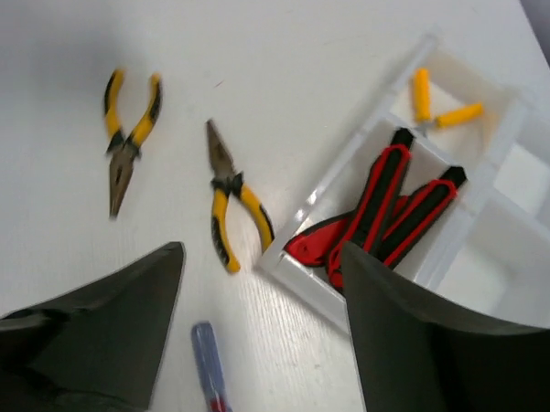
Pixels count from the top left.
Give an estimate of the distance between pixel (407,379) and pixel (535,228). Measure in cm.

32.1 cm.

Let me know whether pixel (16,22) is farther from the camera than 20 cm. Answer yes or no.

Yes.

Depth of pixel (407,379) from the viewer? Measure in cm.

7.5 cm.

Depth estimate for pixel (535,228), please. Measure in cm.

31.9 cm.

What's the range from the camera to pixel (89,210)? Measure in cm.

34.6 cm.

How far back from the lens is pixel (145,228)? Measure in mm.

349 mm.

